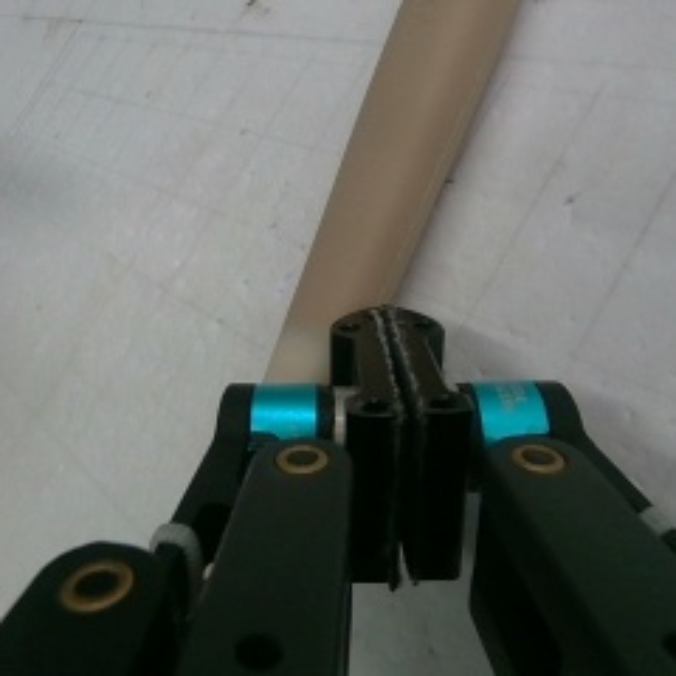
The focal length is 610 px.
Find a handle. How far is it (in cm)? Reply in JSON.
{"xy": [418, 156], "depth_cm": 10.0}
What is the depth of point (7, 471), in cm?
16.5
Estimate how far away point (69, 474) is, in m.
0.150
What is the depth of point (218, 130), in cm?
17.2
